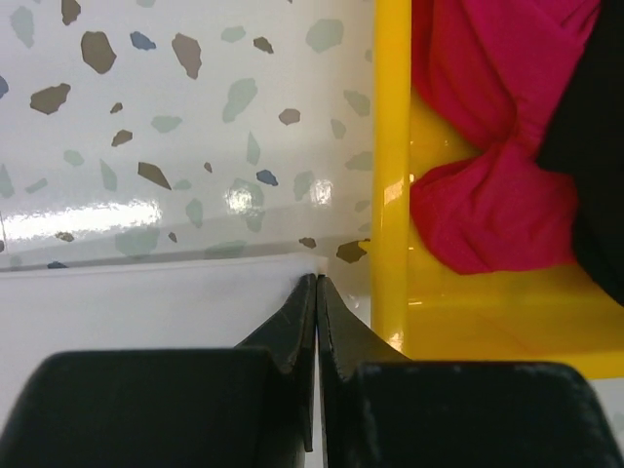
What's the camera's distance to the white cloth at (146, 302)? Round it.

0.19 m

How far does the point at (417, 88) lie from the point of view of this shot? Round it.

0.18 m

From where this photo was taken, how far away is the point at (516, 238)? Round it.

0.18 m

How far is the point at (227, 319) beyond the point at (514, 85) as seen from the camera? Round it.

0.05 m

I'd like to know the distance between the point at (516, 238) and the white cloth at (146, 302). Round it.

0.18 m

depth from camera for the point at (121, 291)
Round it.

0.18 m

